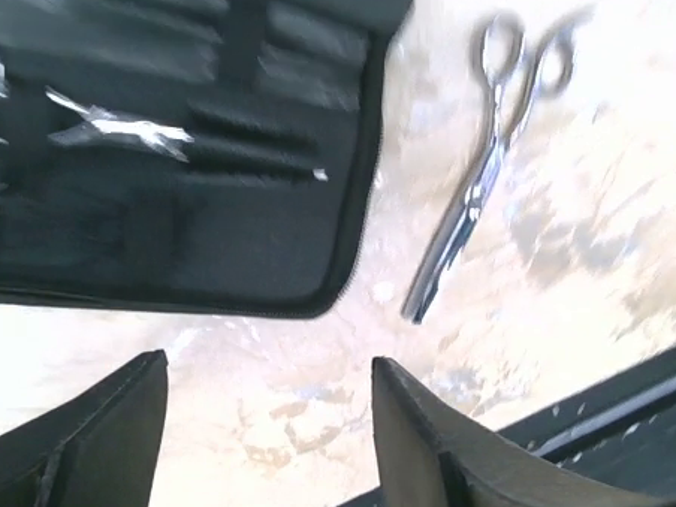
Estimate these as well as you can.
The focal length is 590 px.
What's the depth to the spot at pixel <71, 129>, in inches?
8.1
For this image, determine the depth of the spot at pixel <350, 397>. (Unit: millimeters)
291
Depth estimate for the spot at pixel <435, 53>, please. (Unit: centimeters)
26.2
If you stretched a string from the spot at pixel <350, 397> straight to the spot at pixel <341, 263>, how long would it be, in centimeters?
7.6
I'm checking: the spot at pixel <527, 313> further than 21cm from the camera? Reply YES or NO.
YES.
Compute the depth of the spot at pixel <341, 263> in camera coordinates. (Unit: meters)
0.256
